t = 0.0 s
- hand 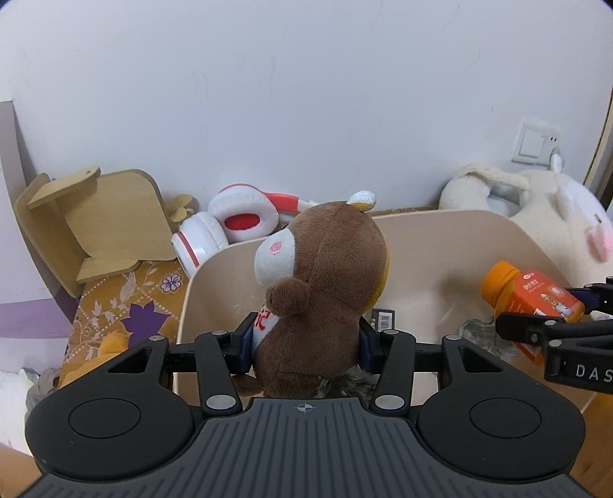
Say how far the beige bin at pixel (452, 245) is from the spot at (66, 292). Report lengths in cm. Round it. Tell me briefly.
approx 51cm

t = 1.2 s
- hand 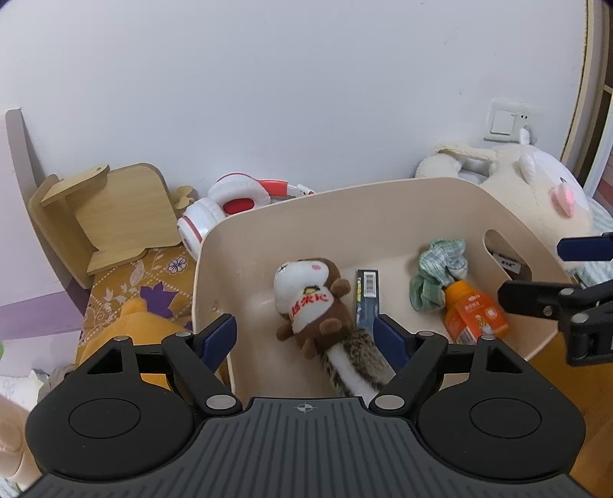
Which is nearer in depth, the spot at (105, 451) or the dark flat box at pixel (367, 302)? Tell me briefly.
That's the spot at (105, 451).

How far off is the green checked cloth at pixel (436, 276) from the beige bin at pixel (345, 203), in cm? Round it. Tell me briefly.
The distance is about 12cm.

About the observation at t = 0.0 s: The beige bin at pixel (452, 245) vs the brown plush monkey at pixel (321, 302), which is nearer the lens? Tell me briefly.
The brown plush monkey is nearer the lens.

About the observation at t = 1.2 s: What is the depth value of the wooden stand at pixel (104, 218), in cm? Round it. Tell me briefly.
It's roughly 34cm from the lens.

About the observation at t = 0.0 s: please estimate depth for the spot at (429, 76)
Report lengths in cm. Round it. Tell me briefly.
30cm, roughly.

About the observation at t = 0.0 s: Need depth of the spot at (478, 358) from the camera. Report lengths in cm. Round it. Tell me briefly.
The depth is 8cm.

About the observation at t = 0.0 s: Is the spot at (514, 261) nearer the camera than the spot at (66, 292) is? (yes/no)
yes

